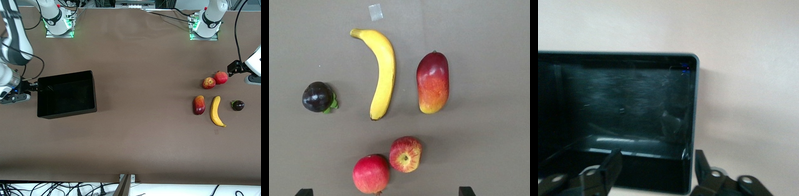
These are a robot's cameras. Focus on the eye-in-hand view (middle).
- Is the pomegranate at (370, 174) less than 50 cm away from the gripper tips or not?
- yes
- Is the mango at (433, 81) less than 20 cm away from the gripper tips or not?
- no
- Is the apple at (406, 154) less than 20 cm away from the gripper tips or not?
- no
